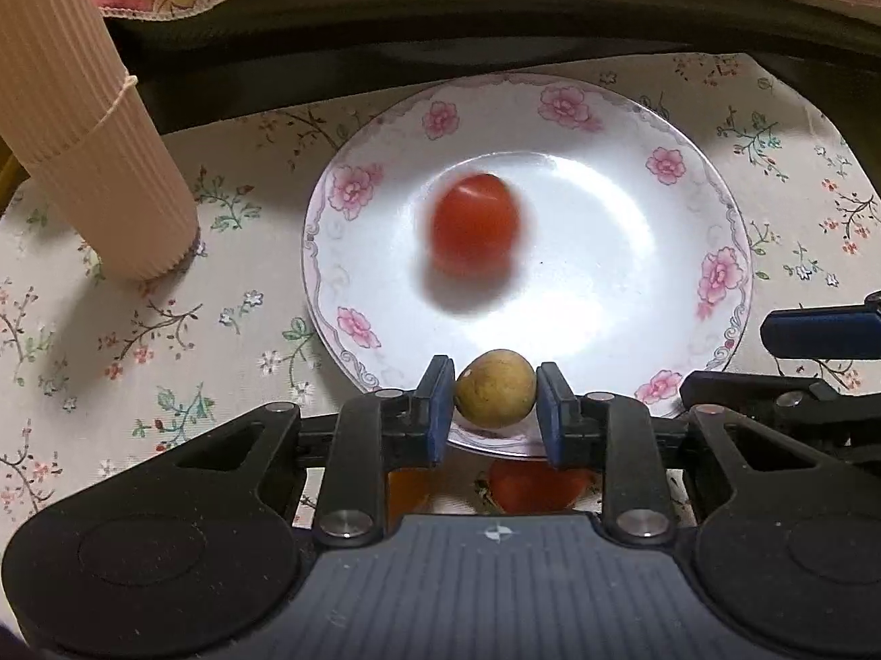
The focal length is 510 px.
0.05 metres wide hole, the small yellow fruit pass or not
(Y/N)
Y
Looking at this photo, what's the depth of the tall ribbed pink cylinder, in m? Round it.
Roughly 0.15 metres.
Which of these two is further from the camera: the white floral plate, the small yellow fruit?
The white floral plate is farther.
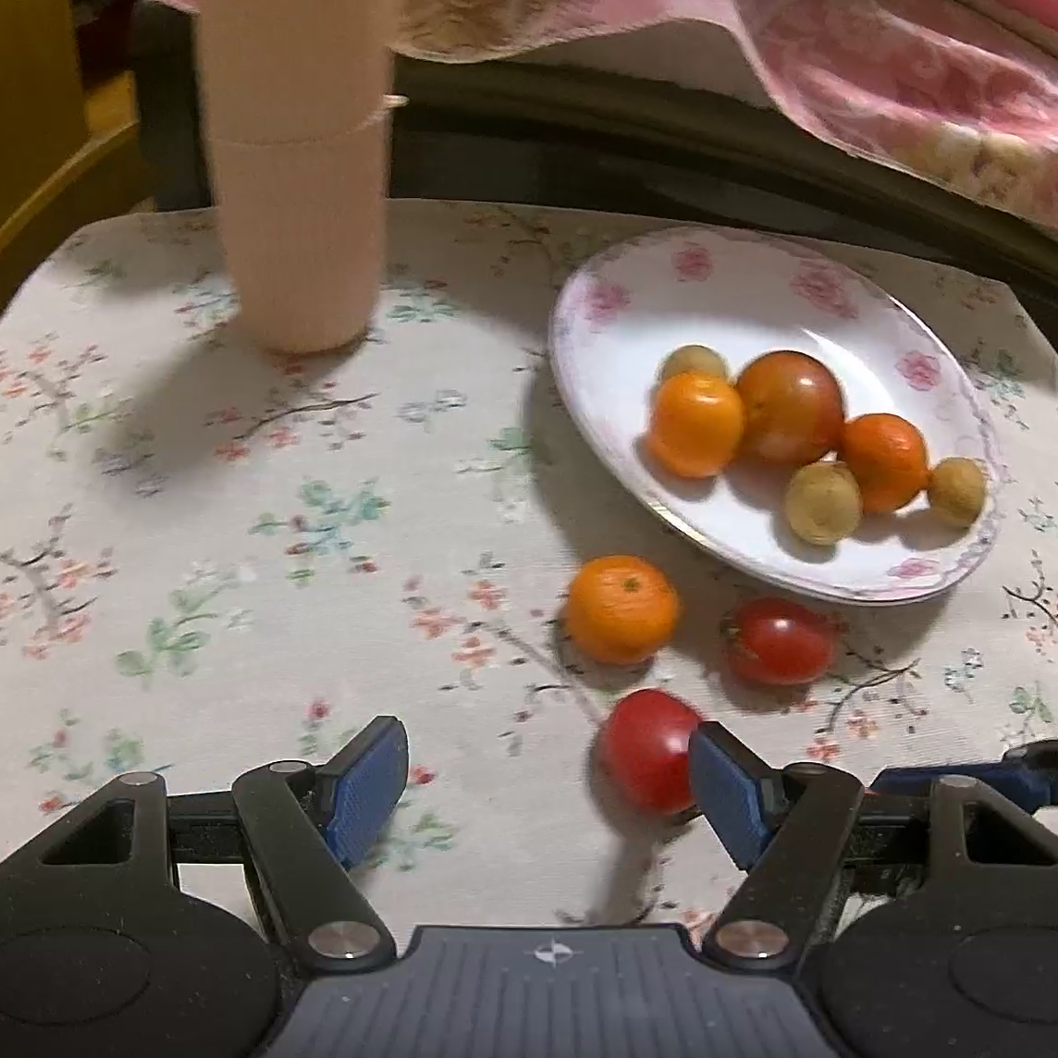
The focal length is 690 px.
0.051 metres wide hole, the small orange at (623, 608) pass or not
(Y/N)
Y
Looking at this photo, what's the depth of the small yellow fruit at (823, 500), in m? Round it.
Roughly 0.21 metres.
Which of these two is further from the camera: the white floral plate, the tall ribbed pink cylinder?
The white floral plate is farther.
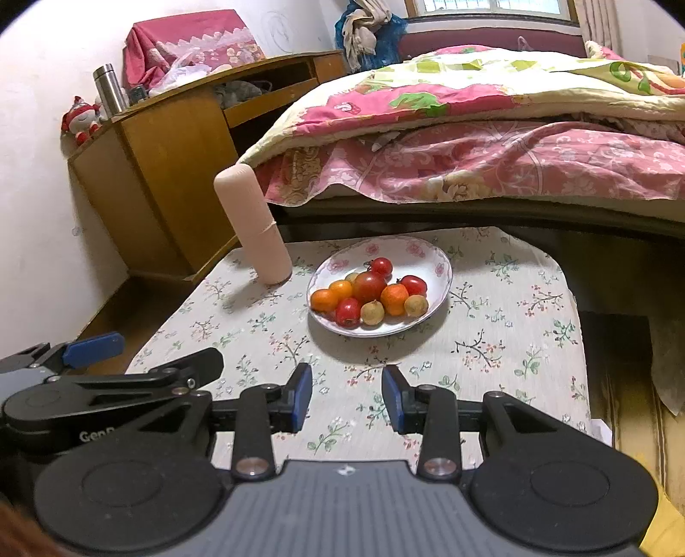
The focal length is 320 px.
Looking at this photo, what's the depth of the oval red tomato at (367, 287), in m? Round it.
Roughly 0.38 metres.
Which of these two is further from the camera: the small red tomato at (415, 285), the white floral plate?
The white floral plate is farther.
